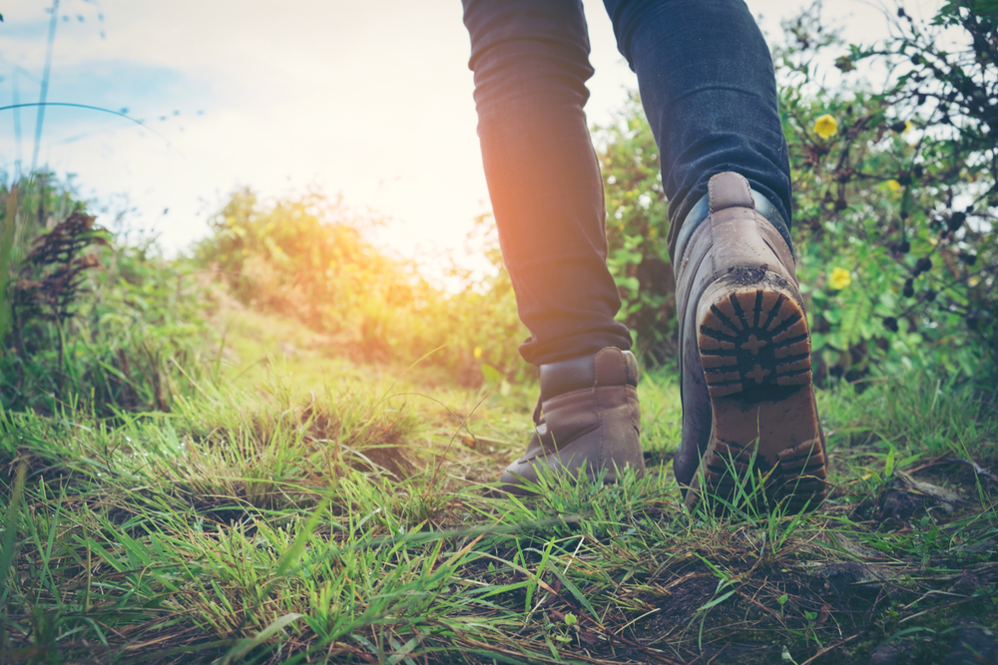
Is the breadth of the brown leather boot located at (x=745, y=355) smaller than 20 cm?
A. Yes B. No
A
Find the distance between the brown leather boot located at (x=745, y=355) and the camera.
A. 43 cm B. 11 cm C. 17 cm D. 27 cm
A
